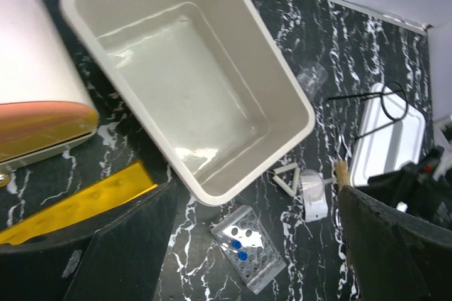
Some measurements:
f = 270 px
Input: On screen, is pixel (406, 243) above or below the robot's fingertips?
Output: below
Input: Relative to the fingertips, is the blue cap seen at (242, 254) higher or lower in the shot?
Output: lower
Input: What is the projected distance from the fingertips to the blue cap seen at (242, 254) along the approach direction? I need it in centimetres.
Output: 6.2 cm
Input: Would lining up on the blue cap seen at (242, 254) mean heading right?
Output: no
